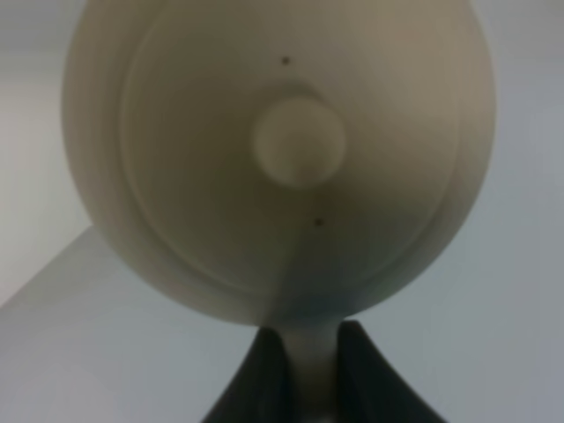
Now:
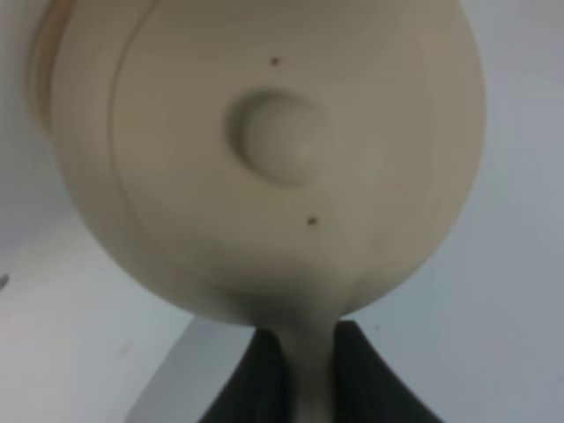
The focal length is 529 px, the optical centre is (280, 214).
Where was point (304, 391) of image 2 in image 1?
moved
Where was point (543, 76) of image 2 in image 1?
out of view
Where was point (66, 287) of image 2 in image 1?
out of view
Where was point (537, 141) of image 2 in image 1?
out of view
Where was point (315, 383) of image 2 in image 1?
moved
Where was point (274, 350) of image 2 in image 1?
on the gripper
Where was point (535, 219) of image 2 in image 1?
out of view
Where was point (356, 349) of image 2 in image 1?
on the gripper
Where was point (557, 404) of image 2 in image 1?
out of view
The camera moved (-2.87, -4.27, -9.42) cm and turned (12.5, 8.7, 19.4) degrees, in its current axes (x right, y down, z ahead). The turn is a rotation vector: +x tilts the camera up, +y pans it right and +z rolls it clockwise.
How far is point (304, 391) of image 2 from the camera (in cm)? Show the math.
In image 1: it moved, so can't triangulate
Depth by eye: about 10.5 cm
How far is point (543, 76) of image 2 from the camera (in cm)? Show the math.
In image 1: out of view, so can't triangulate
Depth by eye: about 32.2 cm
